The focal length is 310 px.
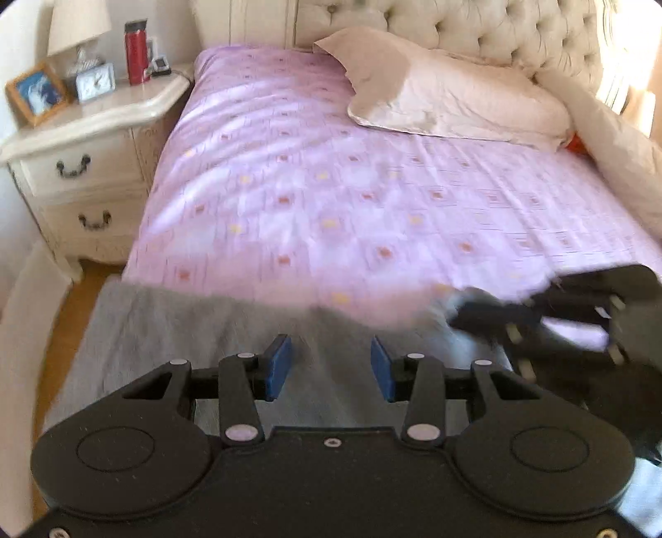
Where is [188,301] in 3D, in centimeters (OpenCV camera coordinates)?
(-9.7, 2.0, 18.5)

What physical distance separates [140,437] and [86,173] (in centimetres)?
76.0

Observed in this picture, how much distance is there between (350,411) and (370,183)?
0.816 feet

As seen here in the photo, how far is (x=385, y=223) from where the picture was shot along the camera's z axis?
0.289 m

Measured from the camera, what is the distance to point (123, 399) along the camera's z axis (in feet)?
0.209

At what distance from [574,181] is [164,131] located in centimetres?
87.2

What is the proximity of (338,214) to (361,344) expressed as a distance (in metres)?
0.147

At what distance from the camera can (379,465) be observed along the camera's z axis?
2.05 inches

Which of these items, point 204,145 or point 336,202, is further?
point 204,145

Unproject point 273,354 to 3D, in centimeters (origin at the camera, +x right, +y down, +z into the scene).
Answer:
(-2.3, 3.0, 10.8)

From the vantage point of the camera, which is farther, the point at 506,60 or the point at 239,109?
the point at 506,60

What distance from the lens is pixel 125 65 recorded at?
49.9 cm

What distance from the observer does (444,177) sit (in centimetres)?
36.6

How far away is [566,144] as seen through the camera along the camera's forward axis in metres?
0.619

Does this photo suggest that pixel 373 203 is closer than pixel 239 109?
Yes

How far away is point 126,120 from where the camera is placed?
0.454 metres

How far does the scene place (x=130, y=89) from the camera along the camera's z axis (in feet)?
1.698

